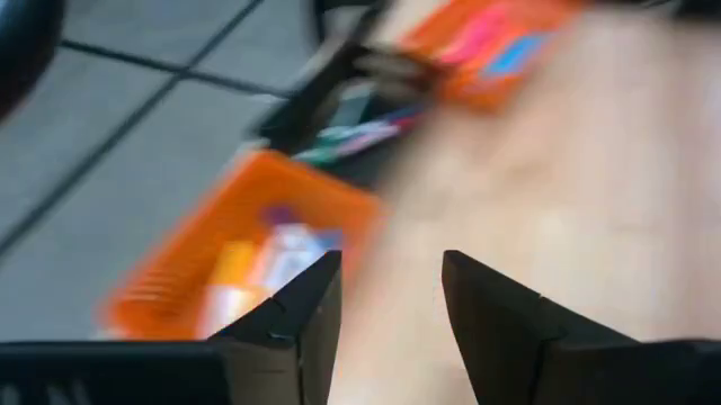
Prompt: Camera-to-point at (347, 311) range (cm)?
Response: 25.9 centimeters.

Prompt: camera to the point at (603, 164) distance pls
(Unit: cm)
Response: 30.3 centimeters.

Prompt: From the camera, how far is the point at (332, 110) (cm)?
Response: 35.6 centimeters.

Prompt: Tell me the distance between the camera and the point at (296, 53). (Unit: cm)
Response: 167.2 centimeters.

